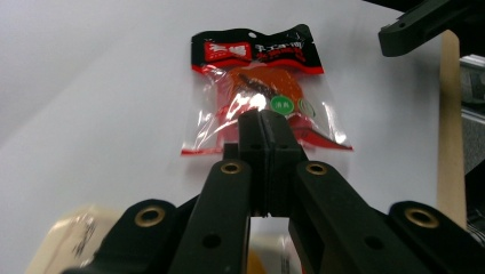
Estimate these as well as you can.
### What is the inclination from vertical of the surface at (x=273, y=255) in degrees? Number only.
62

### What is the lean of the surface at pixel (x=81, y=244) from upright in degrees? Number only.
80

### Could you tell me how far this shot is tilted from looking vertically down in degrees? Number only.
33

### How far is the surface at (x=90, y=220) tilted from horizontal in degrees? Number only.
31

